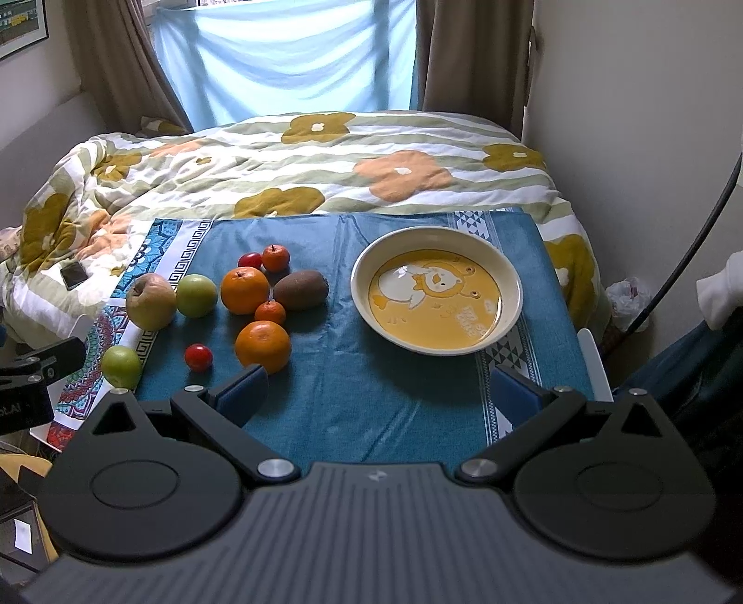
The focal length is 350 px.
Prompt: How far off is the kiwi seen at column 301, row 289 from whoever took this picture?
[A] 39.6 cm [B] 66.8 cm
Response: [A]

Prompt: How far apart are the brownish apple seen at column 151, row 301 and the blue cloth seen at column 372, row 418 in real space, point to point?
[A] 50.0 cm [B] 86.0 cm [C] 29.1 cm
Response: [C]

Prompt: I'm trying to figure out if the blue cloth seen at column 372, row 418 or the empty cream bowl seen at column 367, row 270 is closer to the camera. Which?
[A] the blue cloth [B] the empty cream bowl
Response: [A]

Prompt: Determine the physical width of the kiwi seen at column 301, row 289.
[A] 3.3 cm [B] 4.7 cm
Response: [B]

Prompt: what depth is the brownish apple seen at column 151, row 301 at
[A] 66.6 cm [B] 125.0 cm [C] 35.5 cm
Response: [C]

